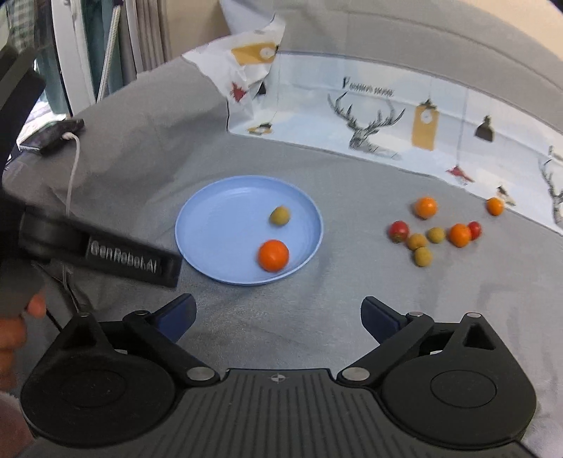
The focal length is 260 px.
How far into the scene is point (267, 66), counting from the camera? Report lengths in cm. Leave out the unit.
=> 55.4
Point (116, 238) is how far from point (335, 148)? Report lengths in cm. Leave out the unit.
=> 49.2
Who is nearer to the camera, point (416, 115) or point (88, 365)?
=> point (88, 365)
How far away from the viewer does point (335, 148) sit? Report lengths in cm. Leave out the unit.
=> 52.5
